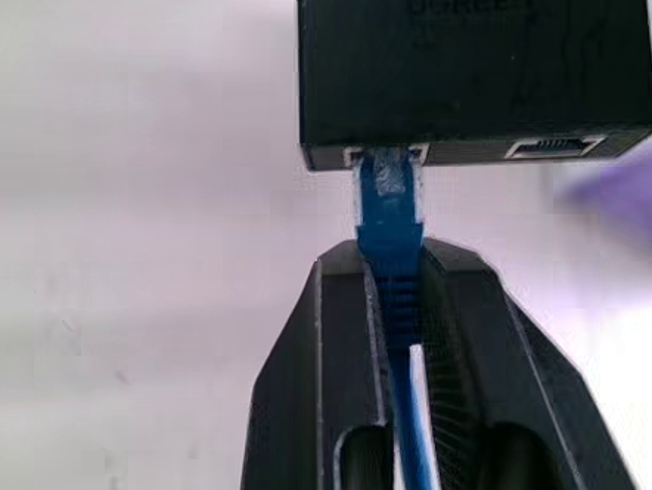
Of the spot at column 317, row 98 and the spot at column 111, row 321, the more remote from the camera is the spot at column 111, row 321.
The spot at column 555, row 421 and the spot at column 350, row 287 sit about 3cm from each other.
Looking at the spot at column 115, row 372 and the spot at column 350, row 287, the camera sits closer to the spot at column 350, row 287.
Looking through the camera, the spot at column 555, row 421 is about 6cm away.
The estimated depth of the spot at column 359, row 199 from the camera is 9cm.
